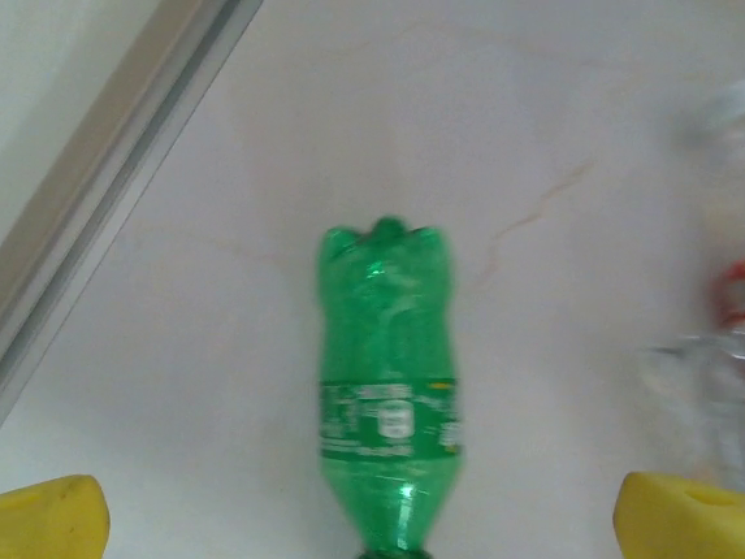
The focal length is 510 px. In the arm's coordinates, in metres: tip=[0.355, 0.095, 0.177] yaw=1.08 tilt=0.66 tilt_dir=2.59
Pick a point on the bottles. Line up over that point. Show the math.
Bottles: at (715, 377)
Going straight down, the gripper lands at: (347, 458)
Gap right in the image ≈ 0.177 m
Gap up in the image ≈ 0.031 m
Image right, in the arm's axes = (cos(yaw), sin(yaw)) = (cos(1.08), sin(1.08)) = (0.471, 0.882)
Image up, in the arm's axes = (-sin(yaw), cos(yaw)) = (-0.882, 0.471)
Move = gap right × image right + gap up × image up = 0.177 × (0.471, 0.882) + 0.031 × (-0.882, 0.471) = (0.056, 0.171) m
Target = tip + move = (0.355, 0.095) + (0.056, 0.171) = (0.411, 0.266) m
Distance to move = √(0.056² + 0.171²) = 0.180 m
Lined up already (within 0.02 m)? 0.180 ≥ 0.02, so no
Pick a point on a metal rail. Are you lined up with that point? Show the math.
Metal rail: at (92, 234)
Going straight down, the gripper lands at: (347, 458)
Gap right in the image ≈ -0.132 m
Gap up in the image ≈ 0.112 m
Image right, in the arm's axes = (cos(yaw), sin(yaw)) = (cos(1.08), sin(1.08)) = (0.471, 0.882)
Image up, in the arm's axes = (-sin(yaw), cos(yaw)) = (-0.882, 0.471)
Move = gap right × image right + gap up × image up = -0.132 × (0.471, 0.882) + 0.112 × (-0.882, 0.471) = (-0.161, -0.064) m
Target = tip + move = (0.355, 0.095) + (-0.161, -0.064) = (0.194, 0.031) m
Distance to move = √((-0.161)² + (-0.064)²) = 0.173 m
Lined up (within 0.02 m)? 0.173 ≥ 0.02, so no
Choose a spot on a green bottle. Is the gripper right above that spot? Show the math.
Green bottle: at (389, 416)
Going straight down, the gripper lands at: (347, 458)
Gap right in the image ≈ 0.016 m
Gap up in the image ≈ 0.015 m
Image right, in the arm's axes = (cos(yaw), sin(yaw)) = (cos(1.08), sin(1.08)) = (0.471, 0.882)
Image up, in the arm's axes = (-sin(yaw), cos(yaw)) = (-0.882, 0.471)
Move = gap right × image right + gap up × image up = 0.016 × (0.471, 0.882) + 0.015 × (-0.882, 0.471) = (-0.006, 0.021) m
Target = tip + move = (0.355, 0.095) + (-0.006, 0.021) = (0.349, 0.116) m
Distance to move = √((-0.006)² + 0.021²) = 0.022 m
Lined up (within 0.02 m)? 0.022 ≥ 0.02, so no
